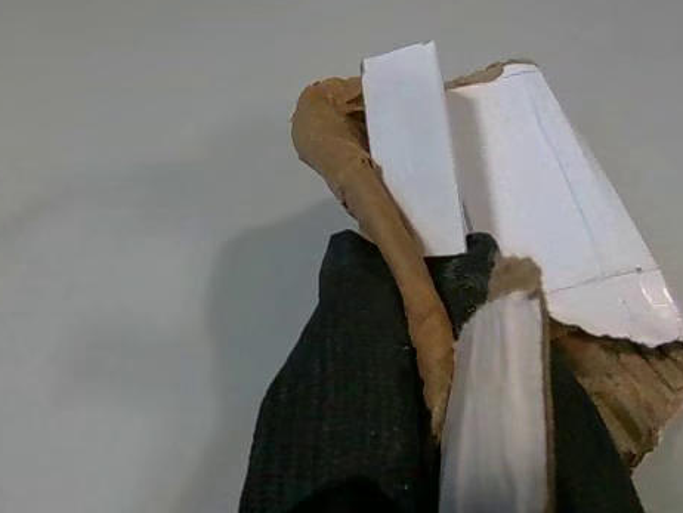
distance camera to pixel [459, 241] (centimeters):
9.4
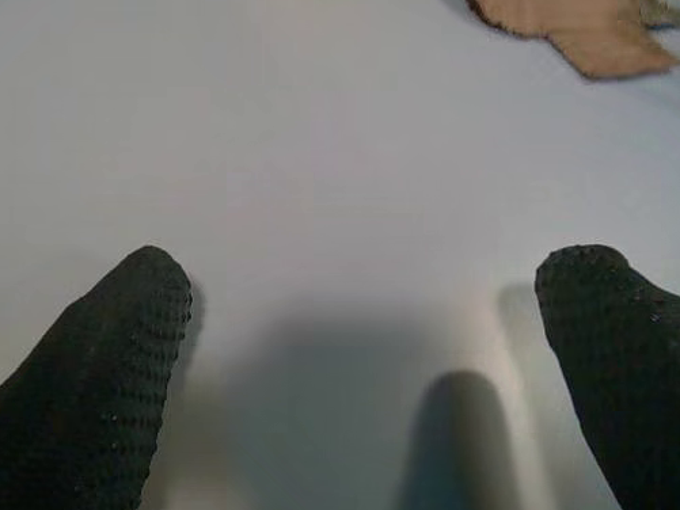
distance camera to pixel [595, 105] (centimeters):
17.6
